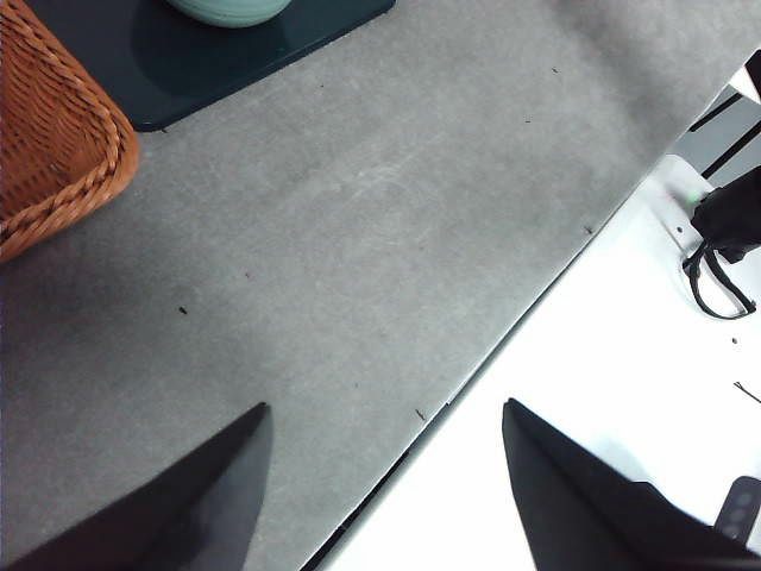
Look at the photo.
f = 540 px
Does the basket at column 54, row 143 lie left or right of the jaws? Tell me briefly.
left
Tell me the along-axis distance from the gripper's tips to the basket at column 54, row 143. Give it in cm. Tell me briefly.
Roughly 20.5 cm ahead of the tips.
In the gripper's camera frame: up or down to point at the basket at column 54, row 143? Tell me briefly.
Up, in the camera frame.
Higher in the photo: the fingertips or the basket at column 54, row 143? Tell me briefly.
In the photo, the basket at column 54, row 143 appears higher than the fingertips.
